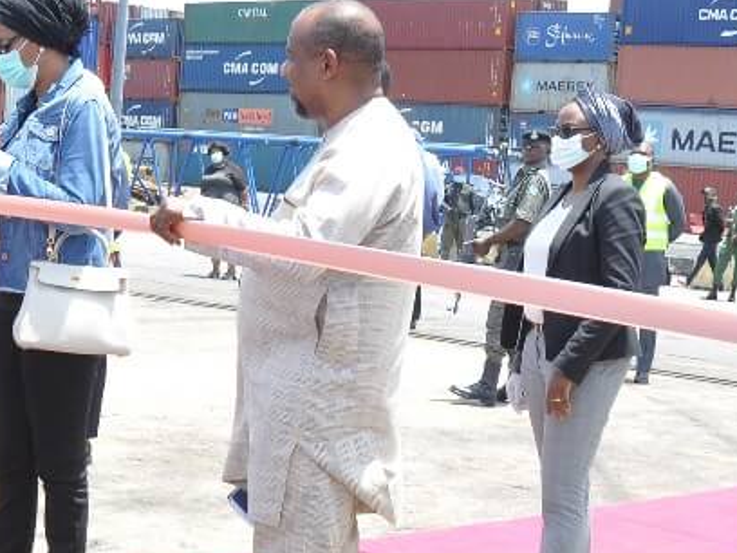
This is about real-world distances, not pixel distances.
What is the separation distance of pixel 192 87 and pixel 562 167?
5271 centimetres

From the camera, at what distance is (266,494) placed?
3489 mm

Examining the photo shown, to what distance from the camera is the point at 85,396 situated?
4342mm

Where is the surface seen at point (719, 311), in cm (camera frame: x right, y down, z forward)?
(68, 7, 292)

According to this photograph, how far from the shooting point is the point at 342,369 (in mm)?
3462

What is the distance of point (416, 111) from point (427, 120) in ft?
1.86

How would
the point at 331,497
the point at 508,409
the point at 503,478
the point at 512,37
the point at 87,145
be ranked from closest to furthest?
1. the point at 331,497
2. the point at 87,145
3. the point at 503,478
4. the point at 508,409
5. the point at 512,37

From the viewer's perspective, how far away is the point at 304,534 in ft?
11.4

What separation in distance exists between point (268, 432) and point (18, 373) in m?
1.16

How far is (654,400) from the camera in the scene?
10.8 m

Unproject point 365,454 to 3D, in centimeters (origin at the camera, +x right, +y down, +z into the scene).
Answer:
(0, 41, 351)

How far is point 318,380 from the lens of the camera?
3450 millimetres

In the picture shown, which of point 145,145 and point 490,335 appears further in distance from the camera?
point 145,145

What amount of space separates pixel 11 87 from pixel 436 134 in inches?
1820

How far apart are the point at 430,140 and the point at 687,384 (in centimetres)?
3802

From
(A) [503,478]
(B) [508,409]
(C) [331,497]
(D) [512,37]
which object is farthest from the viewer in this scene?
(D) [512,37]

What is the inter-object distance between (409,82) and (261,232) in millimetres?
47663

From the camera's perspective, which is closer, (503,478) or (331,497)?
(331,497)

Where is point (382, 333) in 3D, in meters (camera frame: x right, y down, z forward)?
(0.03, 0.13, 3.51)

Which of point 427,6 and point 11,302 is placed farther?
point 427,6

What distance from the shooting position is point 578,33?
4708 centimetres

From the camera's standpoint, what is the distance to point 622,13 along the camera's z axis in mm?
46639

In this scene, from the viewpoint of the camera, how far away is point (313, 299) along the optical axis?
11.3ft
